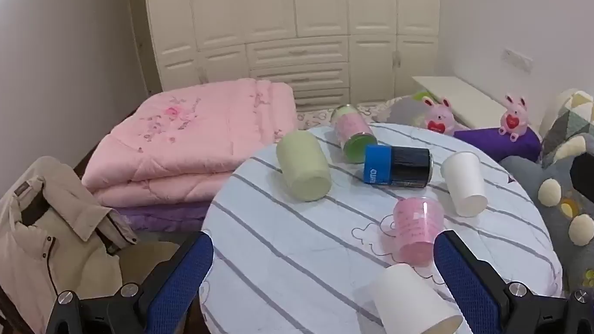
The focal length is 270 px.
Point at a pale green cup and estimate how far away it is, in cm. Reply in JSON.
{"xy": [301, 159], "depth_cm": 40.6}
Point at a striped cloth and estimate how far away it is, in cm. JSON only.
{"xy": [289, 311], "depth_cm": 25.5}
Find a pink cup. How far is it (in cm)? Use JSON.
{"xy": [419, 218], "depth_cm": 29.4}
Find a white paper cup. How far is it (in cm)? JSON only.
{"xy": [417, 319], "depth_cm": 18.1}
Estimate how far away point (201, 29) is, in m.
1.742
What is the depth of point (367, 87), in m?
2.133
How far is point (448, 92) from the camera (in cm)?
147.8
